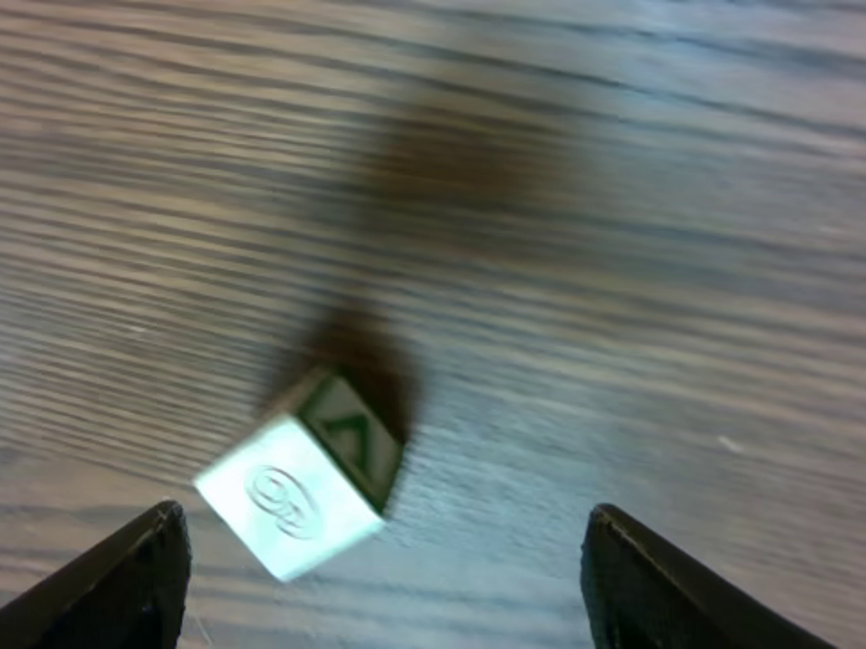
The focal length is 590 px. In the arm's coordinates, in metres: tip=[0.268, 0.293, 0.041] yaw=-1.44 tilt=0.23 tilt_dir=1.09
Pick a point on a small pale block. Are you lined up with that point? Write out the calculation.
Small pale block: pixel (302, 473)
Spot straight below the gripper: (421, 410)
Offset right in the image ≈ -0.020 m
Offset up in the image ≈ -0.001 m
Image right, in the arm's axes = (cos(yaw), sin(yaw)) = (cos(-1.44), sin(-1.44)) = (0.130, -0.991)
Image up, in the arm's axes = (-sin(yaw), cos(yaw)) = (0.991, 0.130)
Move = offset right × image right + offset up × image up = -0.020 × (0.130, -0.991) + (-0.001) × (0.991, 0.130) = (-0.004, 0.020) m
Goal = tip + move = (0.268, 0.293) + (-0.004, 0.020) = (0.264, 0.313) m
Length of the move = √((-0.004)² + 0.020²) = 0.02040 m
Lined up (within 0.02 m)? 0.02040 ≥ 0.02, so no
